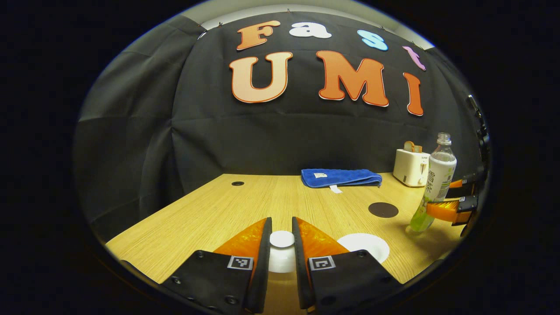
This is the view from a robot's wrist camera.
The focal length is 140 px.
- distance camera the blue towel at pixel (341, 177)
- The z-distance from the camera to the blue towel at pixel (341, 177) is 567 mm.
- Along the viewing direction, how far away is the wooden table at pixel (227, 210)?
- In camera coordinates, the wooden table at pixel (227, 210) has a depth of 364 mm.
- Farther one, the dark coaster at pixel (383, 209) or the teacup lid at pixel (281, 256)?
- Measured from the camera, the farther of the dark coaster at pixel (383, 209) and the teacup lid at pixel (281, 256) is the dark coaster.
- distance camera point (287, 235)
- The depth of point (287, 235) is 110 mm.
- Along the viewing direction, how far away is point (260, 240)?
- From the viewpoint of this photo, point (260, 240) is 98 mm away.
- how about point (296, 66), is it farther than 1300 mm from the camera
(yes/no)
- no
